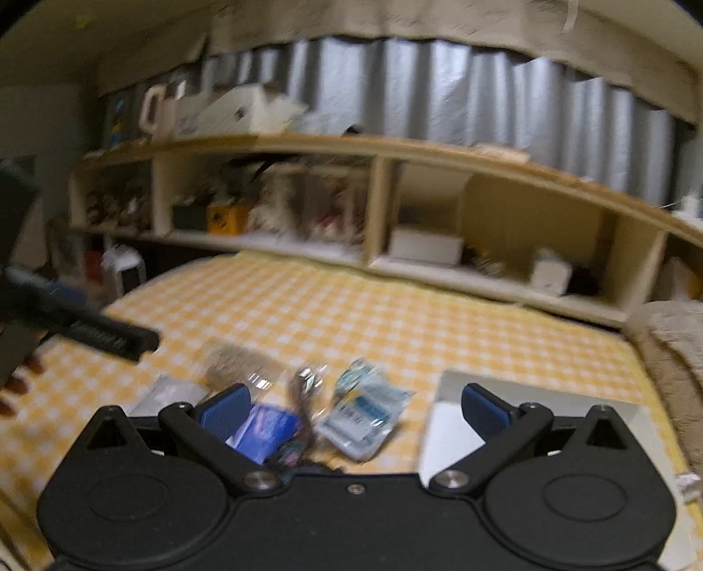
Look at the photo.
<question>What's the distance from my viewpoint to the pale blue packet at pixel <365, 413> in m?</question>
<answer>0.347 m</answer>
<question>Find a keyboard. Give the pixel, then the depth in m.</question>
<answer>The camera can't see the keyboard from here.</answer>
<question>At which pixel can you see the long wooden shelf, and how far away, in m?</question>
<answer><396, 211>, 0.802 m</answer>
